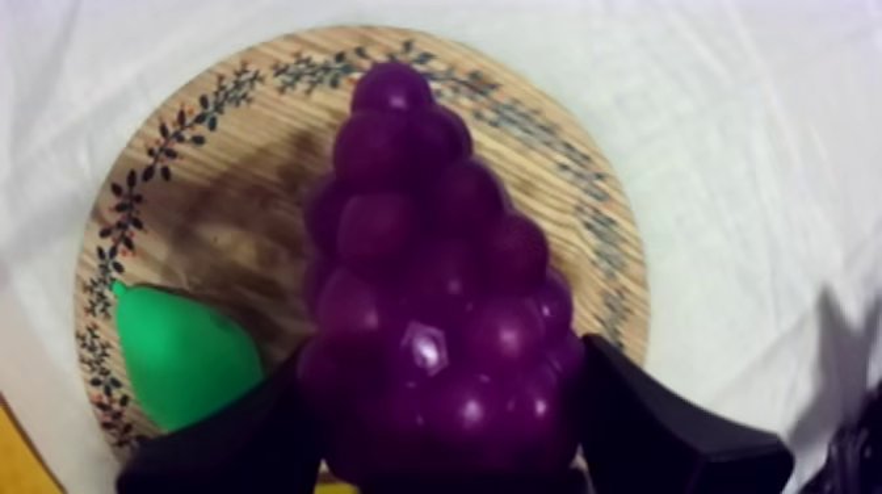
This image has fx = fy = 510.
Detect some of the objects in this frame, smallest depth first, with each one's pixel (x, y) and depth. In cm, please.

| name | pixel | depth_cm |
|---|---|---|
| green toy fruit | [187, 360] | 19.2 |
| round wooden plate | [206, 197] | 24.0 |

